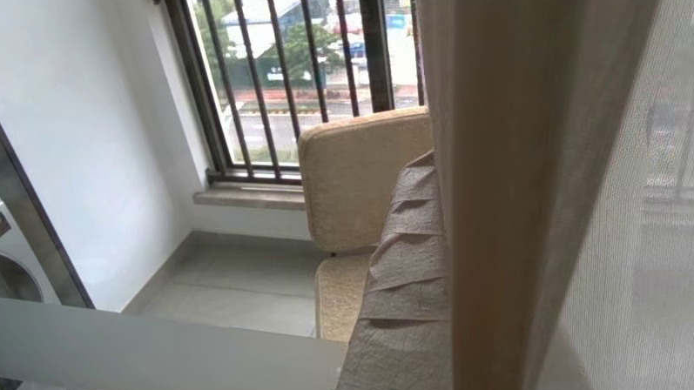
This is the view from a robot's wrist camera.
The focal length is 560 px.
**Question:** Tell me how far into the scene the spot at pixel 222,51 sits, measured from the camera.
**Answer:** 211 centimeters.

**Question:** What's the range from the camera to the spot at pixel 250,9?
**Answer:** 198 centimeters.

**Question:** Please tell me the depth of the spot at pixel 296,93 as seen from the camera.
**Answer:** 211 centimeters.

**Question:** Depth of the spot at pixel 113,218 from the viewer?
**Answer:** 207 centimeters.

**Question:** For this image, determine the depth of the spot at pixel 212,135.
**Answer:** 233 centimeters.

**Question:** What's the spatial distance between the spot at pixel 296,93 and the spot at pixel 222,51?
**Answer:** 31 centimeters.

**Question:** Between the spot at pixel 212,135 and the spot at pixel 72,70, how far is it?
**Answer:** 58 centimeters.

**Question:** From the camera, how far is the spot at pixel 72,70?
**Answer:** 188 centimeters.

